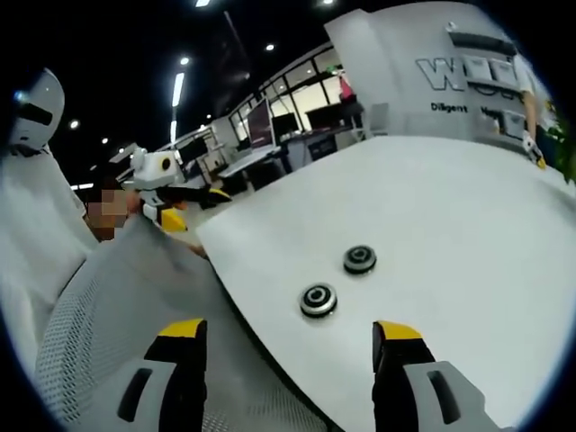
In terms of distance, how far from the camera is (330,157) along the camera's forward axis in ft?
2.69

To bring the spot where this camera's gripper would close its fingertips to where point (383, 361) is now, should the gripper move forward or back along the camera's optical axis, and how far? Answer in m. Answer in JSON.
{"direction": "back", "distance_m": 0.065}

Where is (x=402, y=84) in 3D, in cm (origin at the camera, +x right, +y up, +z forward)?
(126.8, 161.8, 140.6)

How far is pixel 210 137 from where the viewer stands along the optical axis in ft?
14.05

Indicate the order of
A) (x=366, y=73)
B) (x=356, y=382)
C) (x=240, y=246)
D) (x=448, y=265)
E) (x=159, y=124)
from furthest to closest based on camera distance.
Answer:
(x=159, y=124) > (x=366, y=73) > (x=240, y=246) > (x=448, y=265) > (x=356, y=382)

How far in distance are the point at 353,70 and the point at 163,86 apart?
2.98 m

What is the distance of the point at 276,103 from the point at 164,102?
8.074 ft

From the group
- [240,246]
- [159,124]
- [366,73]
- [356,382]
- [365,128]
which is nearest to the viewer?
[356,382]

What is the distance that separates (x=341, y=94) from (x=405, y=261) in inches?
99.20

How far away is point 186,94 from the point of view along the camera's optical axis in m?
2.62

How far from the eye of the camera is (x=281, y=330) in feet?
0.64

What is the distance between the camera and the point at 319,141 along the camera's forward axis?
2.11 meters

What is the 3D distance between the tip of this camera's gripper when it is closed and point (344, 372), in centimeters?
8.5

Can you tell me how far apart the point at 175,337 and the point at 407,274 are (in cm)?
24.0

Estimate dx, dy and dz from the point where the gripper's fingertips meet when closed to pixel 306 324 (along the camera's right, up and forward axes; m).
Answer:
(0.014, -0.047, 0.067)

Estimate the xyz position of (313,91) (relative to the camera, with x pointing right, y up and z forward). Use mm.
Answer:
(434, 2544, 2886)

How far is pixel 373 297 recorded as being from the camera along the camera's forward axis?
0.635ft

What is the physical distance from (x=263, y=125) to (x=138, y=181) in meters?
0.67

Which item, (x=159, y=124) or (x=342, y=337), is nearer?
(x=342, y=337)

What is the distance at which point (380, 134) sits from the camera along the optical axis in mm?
1949

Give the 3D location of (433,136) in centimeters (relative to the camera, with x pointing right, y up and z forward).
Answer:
(86.8, 55.3, 81.5)

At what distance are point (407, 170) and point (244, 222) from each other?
484 millimetres

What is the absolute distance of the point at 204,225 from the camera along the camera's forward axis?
579mm

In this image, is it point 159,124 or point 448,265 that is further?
point 159,124

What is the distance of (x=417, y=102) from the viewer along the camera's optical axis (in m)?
1.42

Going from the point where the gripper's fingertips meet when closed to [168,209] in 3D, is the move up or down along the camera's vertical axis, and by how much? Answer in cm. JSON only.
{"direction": "up", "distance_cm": 8.7}

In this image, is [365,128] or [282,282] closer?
[282,282]
